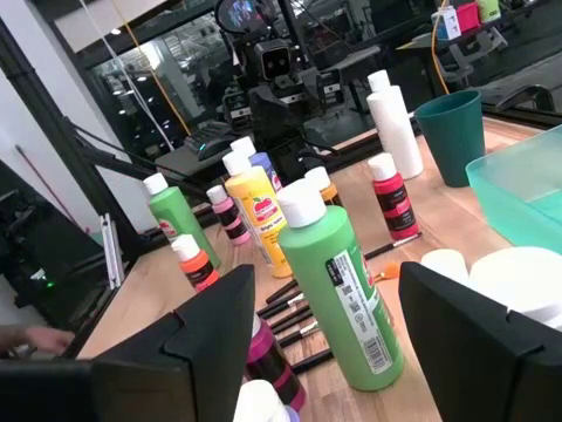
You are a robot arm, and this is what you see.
**Question:** Is the yellow plastic bottle at (249, 189) supposed to come closer to the camera or go farther from the camera to get to the tall green plastic paint bottle at (320, 246)?
**Answer:** Closer

**Question:** Which lateral direction increases the gripper's distance from the cap at (299, 198)?
**Answer:** Right

**Question:** Does shifting the gripper rightward move it toward the yellow plastic bottle at (249, 189)?
**Answer:** No

**Question:** Benchmarked against the cap at (299, 198), is the yellow plastic bottle at (249, 189) farther or closer from the viewer's standpoint?
**Answer:** Farther

